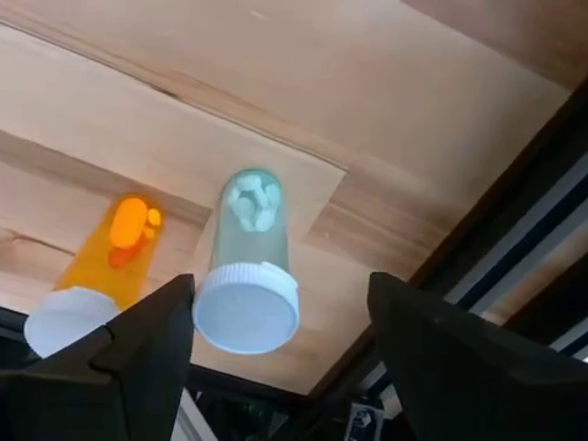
Which way and how far, on each of its three axes, should the hand travel to reach the orange bottle at pixel 102,276?
Answer:
0.053 m left; 0.000 m up; 0.006 m forward.
Give me the in-plane correction for aiming the gripper at the pale blue-green bottle at pixel 249,262.
Answer:
0.011 m left; 0.012 m up.
Can you tell how far the pale blue-green bottle at pixel 249,262 is from the camera?
Answer:
0.098 m.
With depth held fixed, what translation aligns the gripper with the dark table frame rail?
Answer:
0.083 m right; 0.014 m up.
The dark table frame rail: how far in front of the fingers, along the direction the hand points?
Answer:
0.026 m.
